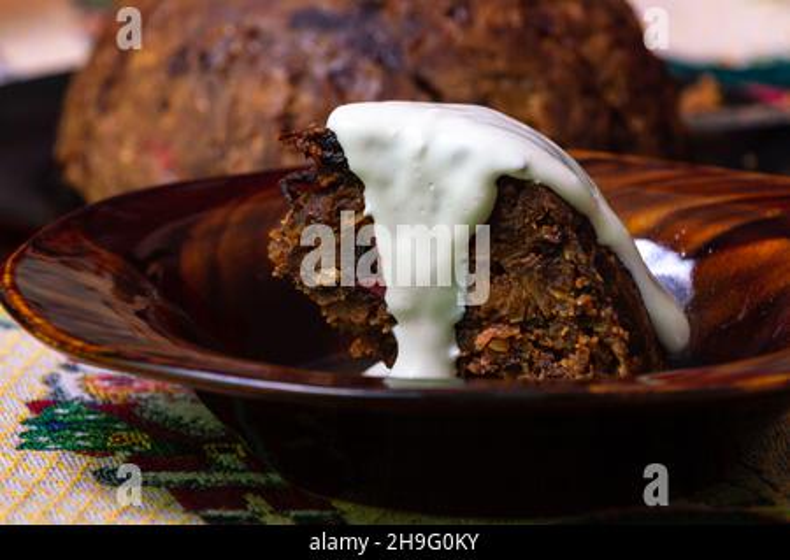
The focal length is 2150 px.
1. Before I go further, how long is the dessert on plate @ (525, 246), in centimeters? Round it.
9 centimeters
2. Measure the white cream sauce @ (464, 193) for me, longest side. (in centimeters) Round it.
9 centimeters
